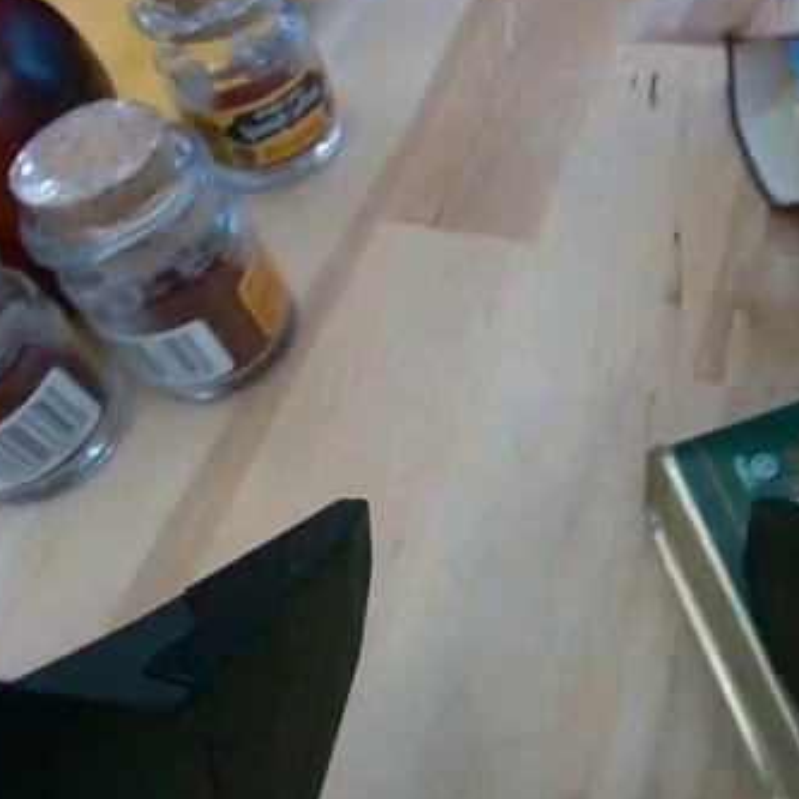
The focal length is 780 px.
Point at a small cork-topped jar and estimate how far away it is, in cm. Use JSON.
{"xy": [236, 56], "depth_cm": 18.9}
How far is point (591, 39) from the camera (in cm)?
23.3
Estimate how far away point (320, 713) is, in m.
0.086
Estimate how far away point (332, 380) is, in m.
0.179
